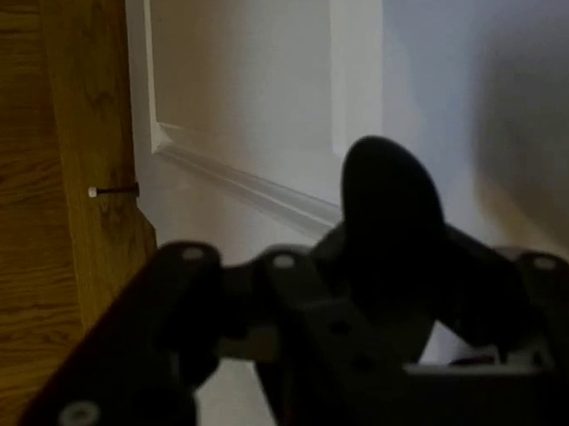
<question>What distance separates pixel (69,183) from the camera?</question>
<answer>~1.020 m.</answer>
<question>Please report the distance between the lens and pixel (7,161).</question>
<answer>~0.979 m.</answer>
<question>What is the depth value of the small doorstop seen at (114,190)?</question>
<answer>~1.049 m.</answer>
